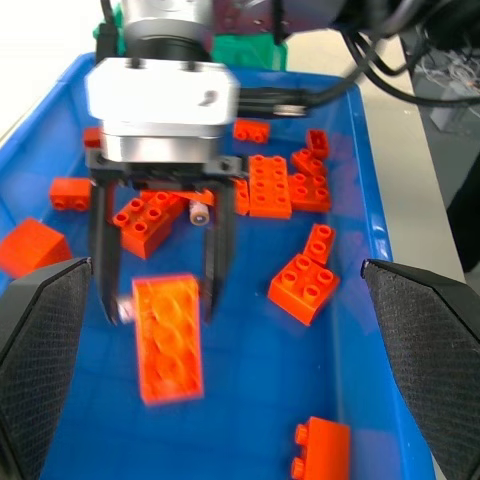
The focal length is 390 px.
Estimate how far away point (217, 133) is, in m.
0.148
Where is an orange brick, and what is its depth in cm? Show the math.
Pixel: (166, 300)
Edge pixels: (165, 277), (173, 401)
Size in the image = √((173 - 165)² + (401 - 277)²) = 124 px
True size ≈ 6.0 cm
Distance from the camera = focal length · true size / size in the image = 390 · 6.0 / 124 = 18.9 cm
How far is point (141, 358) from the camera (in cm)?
19.2
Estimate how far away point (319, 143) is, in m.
0.324
